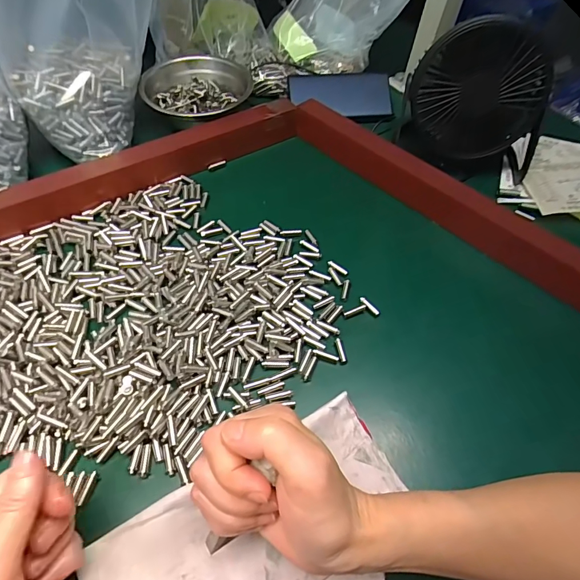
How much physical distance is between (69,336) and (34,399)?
52mm

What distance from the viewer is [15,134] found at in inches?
15.97

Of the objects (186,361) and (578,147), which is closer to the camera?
(186,361)

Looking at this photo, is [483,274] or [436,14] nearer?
[483,274]

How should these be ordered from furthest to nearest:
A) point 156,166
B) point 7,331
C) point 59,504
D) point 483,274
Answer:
point 156,166 → point 483,274 → point 7,331 → point 59,504

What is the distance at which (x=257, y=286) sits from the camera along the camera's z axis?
35.3cm

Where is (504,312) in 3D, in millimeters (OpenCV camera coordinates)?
(188, 20, 367)

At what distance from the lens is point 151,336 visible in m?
0.322

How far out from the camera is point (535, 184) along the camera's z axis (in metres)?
0.447

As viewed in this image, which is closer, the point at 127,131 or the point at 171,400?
the point at 171,400

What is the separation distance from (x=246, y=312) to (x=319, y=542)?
191mm

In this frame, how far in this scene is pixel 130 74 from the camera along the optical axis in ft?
1.479

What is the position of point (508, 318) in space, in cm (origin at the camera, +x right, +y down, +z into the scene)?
(19.0, 2.5, 36.5)

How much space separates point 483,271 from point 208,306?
24.9cm

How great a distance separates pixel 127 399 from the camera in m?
0.293

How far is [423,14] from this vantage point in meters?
0.487

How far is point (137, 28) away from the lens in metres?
0.446

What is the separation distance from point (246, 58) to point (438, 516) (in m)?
0.549

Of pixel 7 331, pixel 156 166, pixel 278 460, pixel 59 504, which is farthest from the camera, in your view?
pixel 156 166

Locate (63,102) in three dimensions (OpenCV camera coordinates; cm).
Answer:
(-21.8, -18.0, 39.9)

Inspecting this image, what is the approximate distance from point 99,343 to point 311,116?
327 millimetres

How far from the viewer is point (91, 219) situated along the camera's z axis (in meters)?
0.408

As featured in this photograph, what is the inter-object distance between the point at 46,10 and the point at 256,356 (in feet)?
1.176
